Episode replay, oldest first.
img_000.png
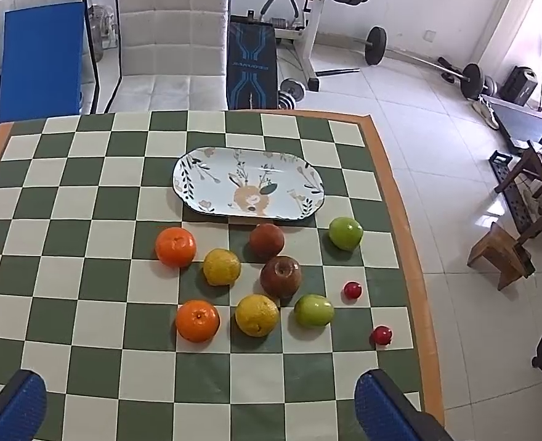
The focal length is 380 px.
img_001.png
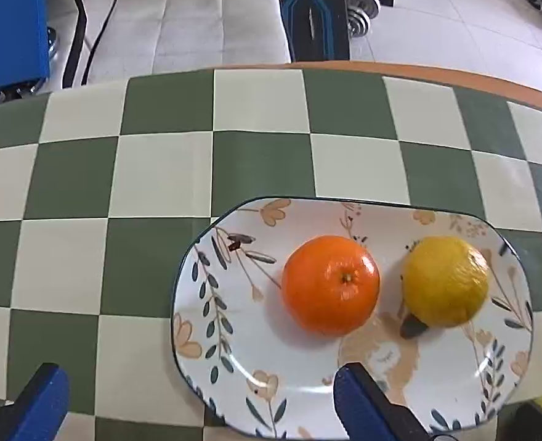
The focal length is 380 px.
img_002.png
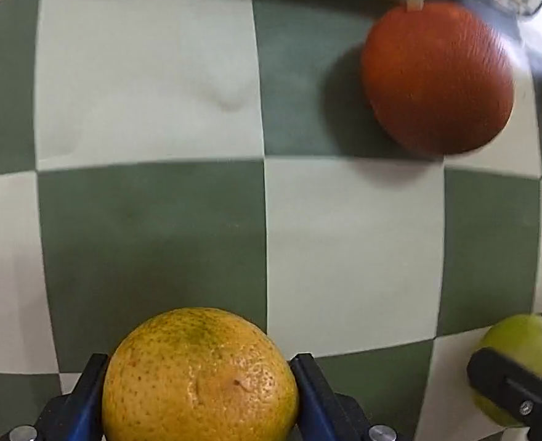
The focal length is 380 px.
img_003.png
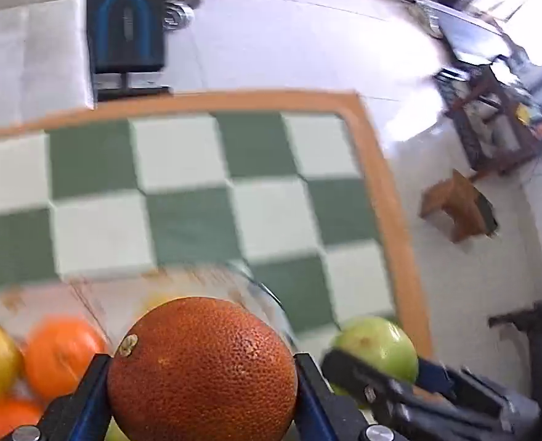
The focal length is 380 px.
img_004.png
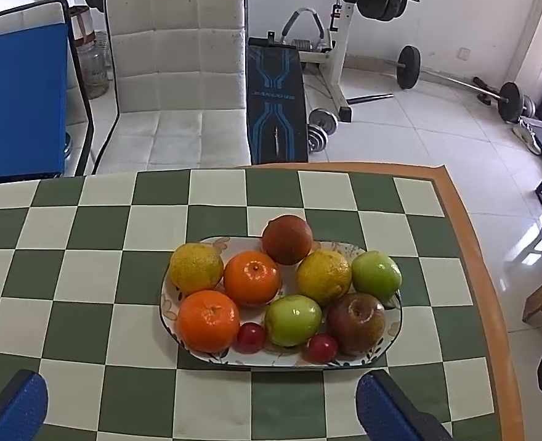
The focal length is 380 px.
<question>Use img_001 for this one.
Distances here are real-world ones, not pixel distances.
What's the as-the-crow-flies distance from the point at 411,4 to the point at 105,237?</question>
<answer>around 69.0 in</answer>
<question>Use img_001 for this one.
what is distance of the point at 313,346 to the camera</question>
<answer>around 9.5 in</answer>
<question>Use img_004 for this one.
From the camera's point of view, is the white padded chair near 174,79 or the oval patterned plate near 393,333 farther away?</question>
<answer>the white padded chair</answer>
